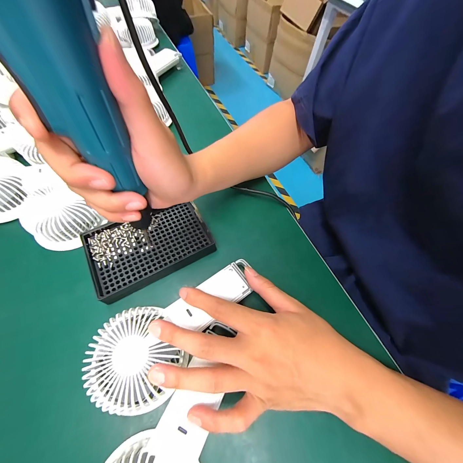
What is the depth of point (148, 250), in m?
0.245
